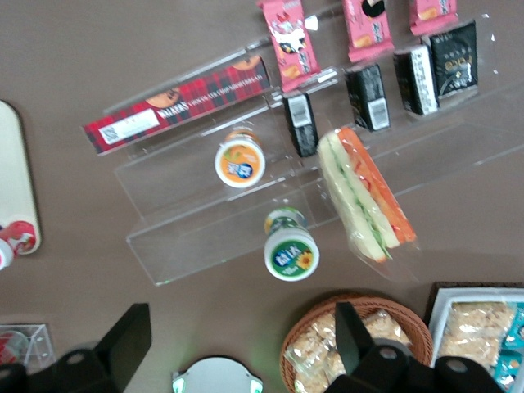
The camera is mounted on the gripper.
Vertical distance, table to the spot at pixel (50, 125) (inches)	0.0
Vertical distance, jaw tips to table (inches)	15.1
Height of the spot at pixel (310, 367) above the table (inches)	2.6
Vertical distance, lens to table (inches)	20.1
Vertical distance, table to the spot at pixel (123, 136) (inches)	4.4
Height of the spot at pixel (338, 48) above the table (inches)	0.0
